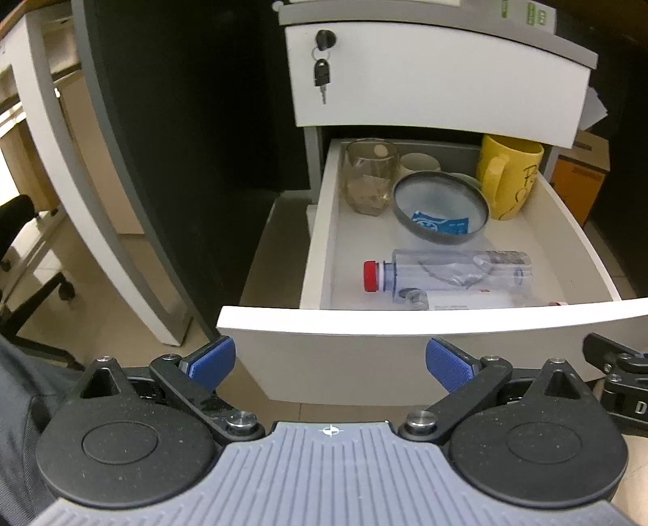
Prompt: what is distance of the point at (541,279) to the camera
Response: 12.5 inches

Prompt: how far is it the point at (510,58) to the point at (360,384)
Response: 15.0 inches

Prompt: What's the depth to the point at (510,58)?
Response: 9.8 inches

Prompt: Give me the depth of the point at (364,201).
Response: 16.1 inches

Prompt: Relative to the camera, is the point at (201,486) farther off than the point at (344,7)?
Response: No

Prompt: What's the depth of the point at (373,16) in this frame?
Response: 9.4 inches

